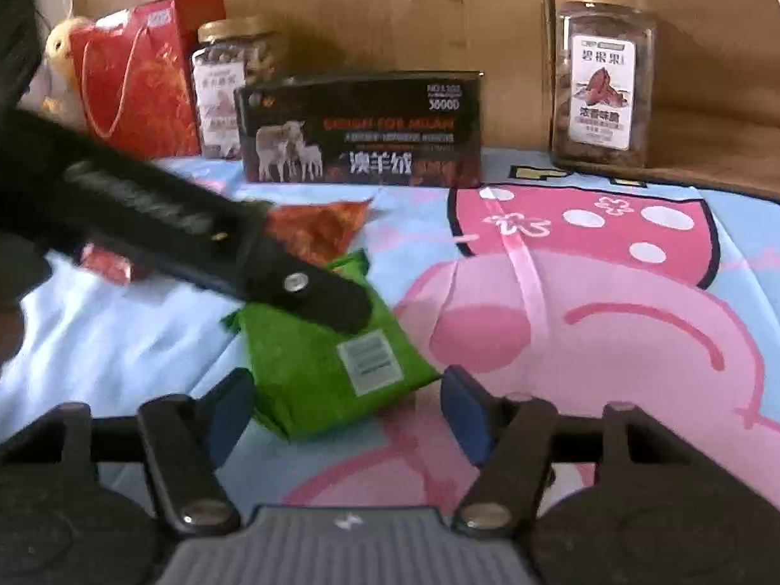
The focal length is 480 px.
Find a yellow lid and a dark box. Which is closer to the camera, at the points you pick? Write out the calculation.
Yellow lid: pixel (239, 26), depth ≈ 43.7 cm
Dark box: pixel (391, 127), depth ≈ 33.8 cm
Depths: 33.8 < 43.7
Closer to the camera: dark box
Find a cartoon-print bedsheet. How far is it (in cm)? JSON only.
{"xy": [715, 310], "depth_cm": 17.2}
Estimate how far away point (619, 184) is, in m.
0.32
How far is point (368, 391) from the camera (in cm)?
15.0
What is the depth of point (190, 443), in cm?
7.4
